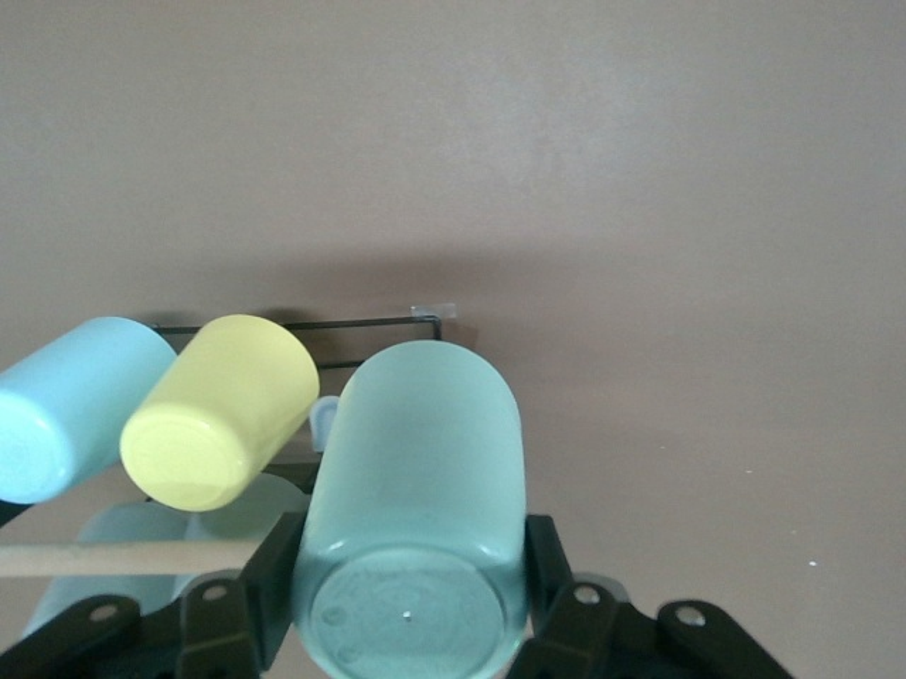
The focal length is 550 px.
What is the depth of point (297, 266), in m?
0.375
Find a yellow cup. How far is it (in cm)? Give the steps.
Location: (237, 392)
Opposite edges: (151, 495), (288, 331)
Apparent size = sqrt((288 - 151)**2 + (495 - 331)**2) = 214 px
Physical size ~ 10.1 cm
Distance from the camera = focal length * physical size / apparent size = 550 * 10.1 / 214 = 26.0 cm
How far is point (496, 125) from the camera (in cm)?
34.7
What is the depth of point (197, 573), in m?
0.253
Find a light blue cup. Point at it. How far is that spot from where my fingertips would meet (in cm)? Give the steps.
Where the fingertips would meet: pixel (420, 541), depth ~ 16.4 cm
Light blue cup: pixel (411, 580), depth ~ 12.1 cm
Ahead = object depth - fingertip depth = 12.1 - 16.4 = -4.3 cm
Right of the fingertips ~ 0.1 cm
Down from the fingertips ~ -0.7 cm
Distance = sqrt(ahead**2 + right**2 + down**2) = sqrt((-4.3)**2 + 0.1**2 + (-0.7)**2) = 4.4 cm
